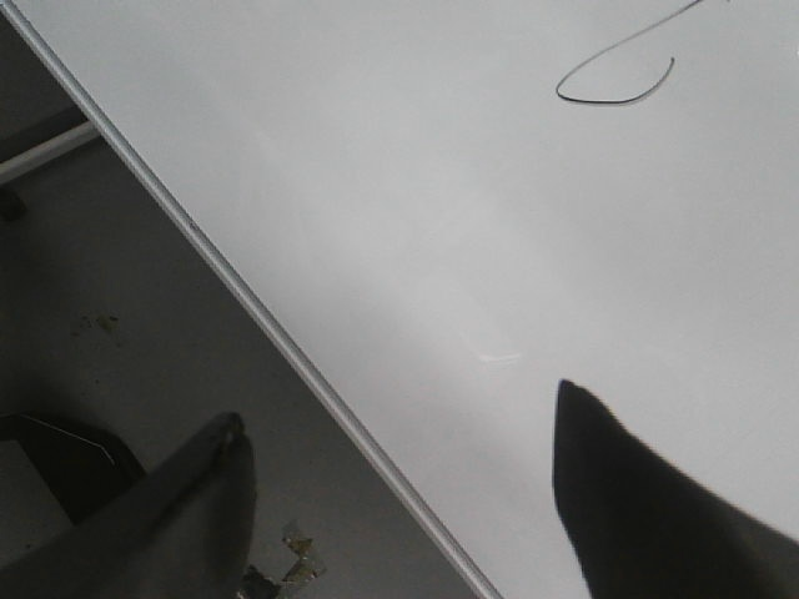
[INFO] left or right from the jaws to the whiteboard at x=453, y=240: right
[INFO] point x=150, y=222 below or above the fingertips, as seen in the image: above
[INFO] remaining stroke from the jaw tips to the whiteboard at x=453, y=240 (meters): 0.26
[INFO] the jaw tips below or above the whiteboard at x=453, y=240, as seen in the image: below
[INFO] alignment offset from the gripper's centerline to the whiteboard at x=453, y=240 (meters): 0.03 right, 0.03 down
